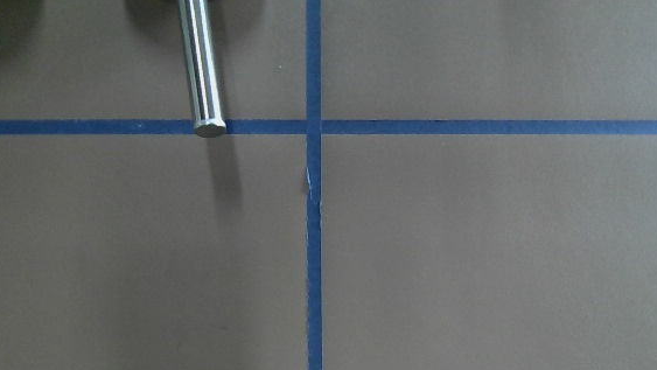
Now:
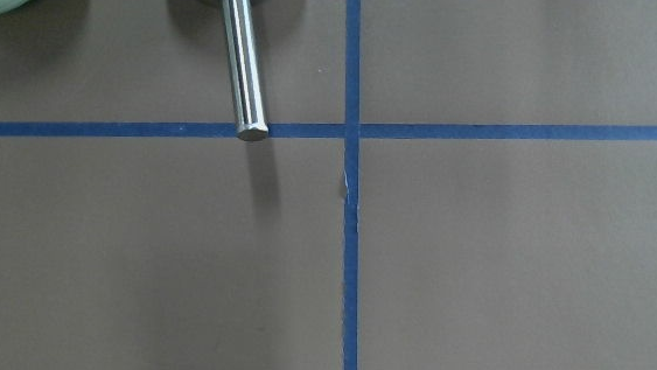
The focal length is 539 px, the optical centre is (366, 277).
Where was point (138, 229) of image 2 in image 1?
[97, 228]
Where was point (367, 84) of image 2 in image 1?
[328, 80]
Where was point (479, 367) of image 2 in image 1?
[444, 361]
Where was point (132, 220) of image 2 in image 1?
[91, 219]
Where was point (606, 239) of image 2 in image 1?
[567, 233]
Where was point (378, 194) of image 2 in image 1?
[341, 190]
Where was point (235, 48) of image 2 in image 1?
[191, 45]
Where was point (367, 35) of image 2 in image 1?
[327, 31]
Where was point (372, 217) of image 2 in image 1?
[335, 214]
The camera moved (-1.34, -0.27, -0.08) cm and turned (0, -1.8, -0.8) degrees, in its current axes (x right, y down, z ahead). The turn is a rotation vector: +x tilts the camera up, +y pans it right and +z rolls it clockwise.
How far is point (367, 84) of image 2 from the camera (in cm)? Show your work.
Same point in image 1: (328, 80)
Lens distortion: small
Corrected for the turn = (328, 80) rotated by (0, 1.8, 0.8) degrees = (348, 80)
Disparity in x = 348 - 367 = -19 px
Pixels from centre = 348 - 366 = -18 px
Depth = (focal length * move right - pixels from centre * move ahead) / disparity = (539 * (-1.34) - (-18) * (-0.08)) / (-19) = (-722.26 - 1.44) / (-19) = -723.7 / (-19) = 38.1 cm
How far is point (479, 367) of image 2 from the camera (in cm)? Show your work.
Same point in image 1: (444, 361)
Lens distortion: small
Corrected for the turn = (444, 361) rotated by (0, 1.8, 0.8) degrees = (460, 363)
Disparity in x = 460 - 479 = -19 px
Pixels from centre = 460 - 366 = 94 px
Depth = (focal length * move right - pixels from centre * move ahead) / disparity = (539 * (-1.34) - 94 * (-0.08)) / (-19) = (-722.26 - (-7.52)) / (-19) = -714.74 / (-19) = 37.6 cm
